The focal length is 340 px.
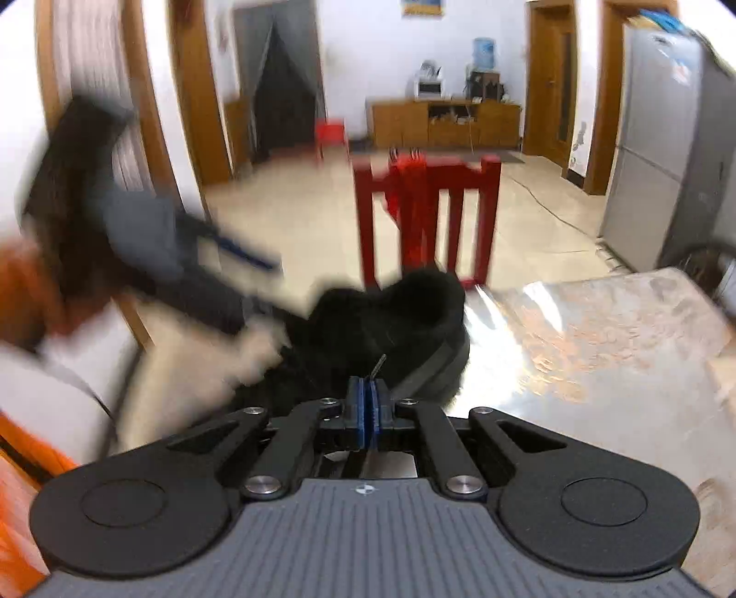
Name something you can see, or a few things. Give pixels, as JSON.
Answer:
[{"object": "shoe", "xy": [391, 318]}]

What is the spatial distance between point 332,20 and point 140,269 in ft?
12.862

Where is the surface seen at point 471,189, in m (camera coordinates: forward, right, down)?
(0.796, 0.260, -0.275)

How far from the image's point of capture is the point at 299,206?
2.474 meters

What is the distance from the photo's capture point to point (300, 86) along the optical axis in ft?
10.250

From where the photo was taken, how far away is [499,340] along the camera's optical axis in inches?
14.87

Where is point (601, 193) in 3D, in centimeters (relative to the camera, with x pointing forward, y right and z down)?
(249.3, 214.8, -96.9)

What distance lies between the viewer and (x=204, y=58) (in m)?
2.116

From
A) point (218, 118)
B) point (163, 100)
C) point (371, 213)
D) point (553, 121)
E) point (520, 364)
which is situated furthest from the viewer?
point (553, 121)

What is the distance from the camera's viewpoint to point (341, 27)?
2791mm

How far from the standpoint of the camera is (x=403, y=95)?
331.2cm

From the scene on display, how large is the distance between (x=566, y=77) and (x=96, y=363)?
13.948 ft

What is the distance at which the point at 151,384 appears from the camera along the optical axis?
1257 millimetres

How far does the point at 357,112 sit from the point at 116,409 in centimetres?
355.9

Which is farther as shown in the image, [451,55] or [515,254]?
[451,55]

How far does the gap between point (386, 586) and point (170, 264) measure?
16.7 cm

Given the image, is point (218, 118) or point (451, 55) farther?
point (451, 55)

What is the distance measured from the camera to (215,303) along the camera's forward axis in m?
0.170
